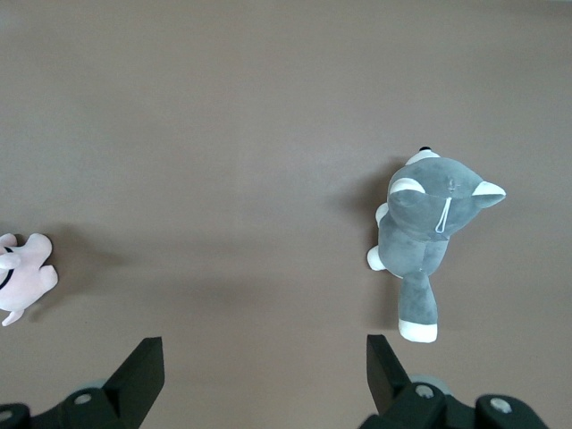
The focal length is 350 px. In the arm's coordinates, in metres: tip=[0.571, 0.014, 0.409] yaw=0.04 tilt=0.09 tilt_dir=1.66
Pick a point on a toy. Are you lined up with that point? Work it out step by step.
Toy: at (435, 197)
Where the gripper would land: (280, 244)
Error right in the image ≈ 0.193 m
Error up in the image ≈ 0.073 m
Image right, in the arm's axes = (cos(yaw), sin(yaw)) = (cos(0.04), sin(0.04)) = (0.999, 0.040)
Image up, in the arm's axes = (-sin(yaw), cos(yaw)) = (-0.040, 0.999)
Move = error right × image right + error up × image up = 0.193 × (0.999, 0.040) + 0.073 × (-0.040, 0.999) = (0.190, 0.081) m
New position = tip + move = (0.571, 0.014) + (0.190, 0.081) = (0.761, 0.095) m
Length of the move = √(0.190² + 0.081²) = 0.207 m
Lined up (within 0.02 m)? 0.207 ≥ 0.02, so no
